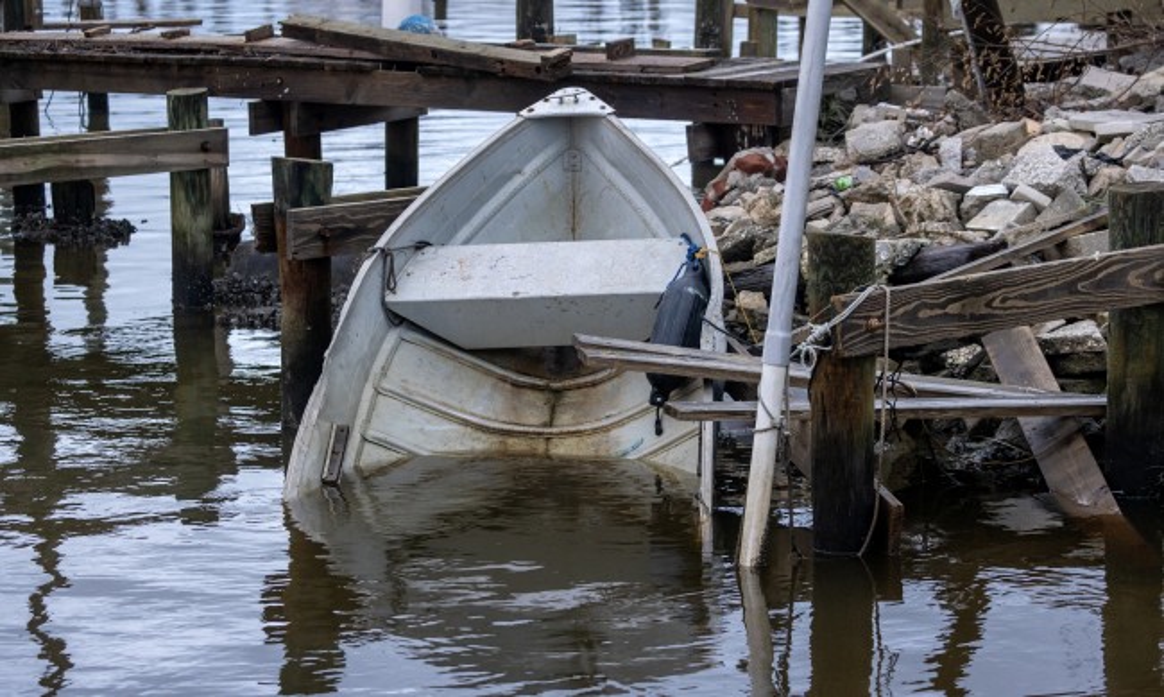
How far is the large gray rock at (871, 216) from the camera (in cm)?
1073.4
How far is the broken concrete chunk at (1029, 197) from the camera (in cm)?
1030.5
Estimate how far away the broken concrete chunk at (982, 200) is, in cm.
1053.1
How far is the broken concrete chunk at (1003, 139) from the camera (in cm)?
1176.6
